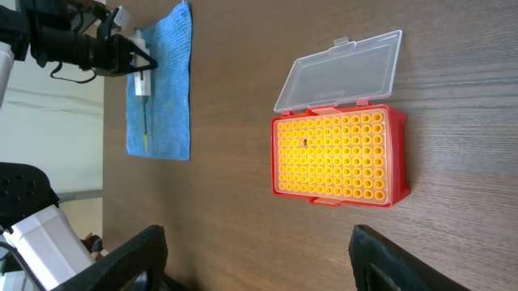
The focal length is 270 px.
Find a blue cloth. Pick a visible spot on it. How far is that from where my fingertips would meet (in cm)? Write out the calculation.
Where the fingertips would meet: at (258, 229), depth ≈ 9.9 cm
Blue cloth: at (167, 35), depth ≈ 54.9 cm
Ahead = object depth − fingertip depth = 54.9 − 9.9 = 45.0 cm
Right of the fingertips ≈ -18.7 cm
Down from the fingertips ≈ -26.4 cm
Total distance = √(ahead² + right² + down²) = √(45.0² + (-18.7)² + (-26.4)²) = 55.4 cm
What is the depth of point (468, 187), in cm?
21.9
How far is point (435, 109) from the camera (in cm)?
23.5
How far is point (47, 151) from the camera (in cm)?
126.6
